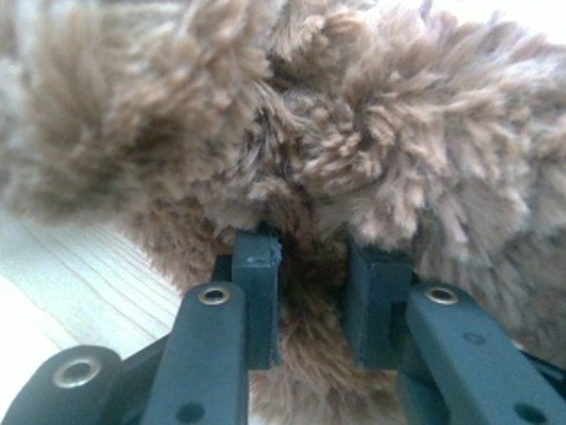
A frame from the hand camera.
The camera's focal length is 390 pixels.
The z-distance from the camera to the surface at (310, 232) is 83 mm.
From the look of it, the surface at (377, 374) is 88 mm from the camera.
The distance between the lens and the surface at (117, 296) is 151 mm.
Of the surface at (446, 94) and the surface at (135, 337), the one farther from the camera is the surface at (135, 337).
The camera's distance to the surface at (289, 135) comes out to 76 mm.
The distance from the camera to the surface at (331, 133) is 74 mm.
